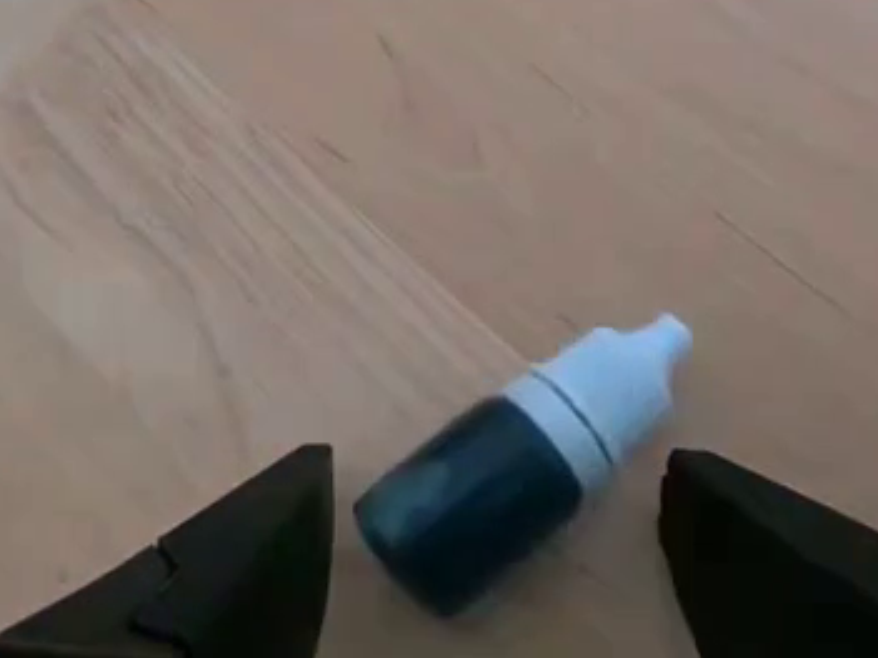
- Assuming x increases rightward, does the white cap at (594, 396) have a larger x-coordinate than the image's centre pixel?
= yes
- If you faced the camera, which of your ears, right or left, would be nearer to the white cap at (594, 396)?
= left
